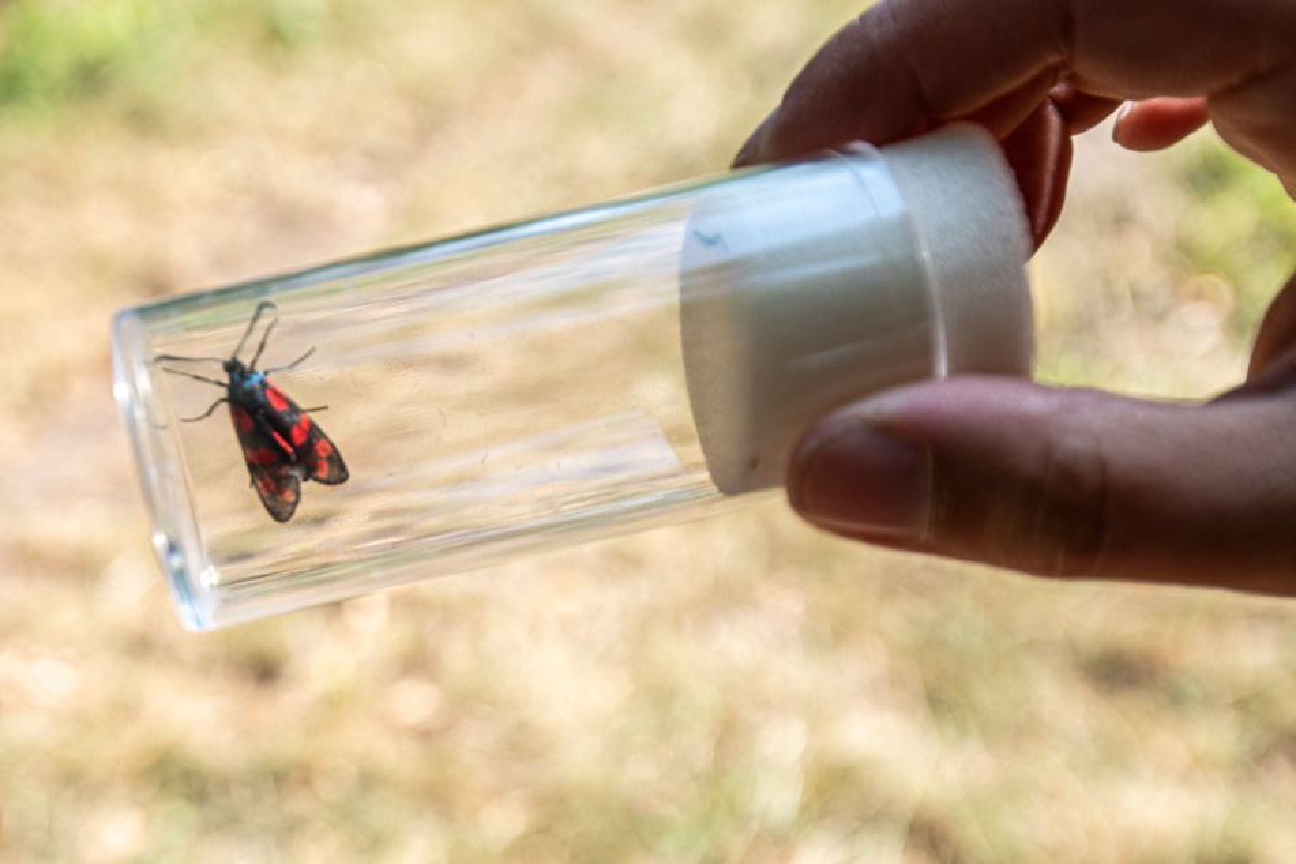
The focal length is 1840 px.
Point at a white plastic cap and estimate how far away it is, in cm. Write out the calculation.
Position in the image: (846, 289)
Opposite edges: (688, 387), (1015, 186)
Size in pixels = √((1015 - 688)² + (387 - 186)²) = 384 px
Real size ≈ 3.5 cm
Depth = focal length · real size / size in pixels = 1840 · 3.5 / 384 = 16.8 cm
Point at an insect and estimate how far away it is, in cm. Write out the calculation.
Position in the image: (271, 425)
Opposite edges: (230, 355), (296, 510)
Size in pixels = √((296 - 230)² + (510 - 355)²) = 168 px
Real size ≈ 1.7 cm
Depth = focal length · real size / size in pixels = 1840 · 1.7 / 168 = 18.6 cm
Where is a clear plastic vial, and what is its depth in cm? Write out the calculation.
Position in the image: (563, 372)
Opposite edges: (147, 488), (1020, 236)
Size in pixels = √((1020 - 147)² + (488 - 236)²) = 909 px
Real size ≈ 9.1 cm
Depth = focal length · real size / size in pixels = 1840 · 9.1 / 909 = 18.4 cm
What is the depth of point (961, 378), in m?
0.166
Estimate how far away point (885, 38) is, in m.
0.208
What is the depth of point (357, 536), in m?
0.188
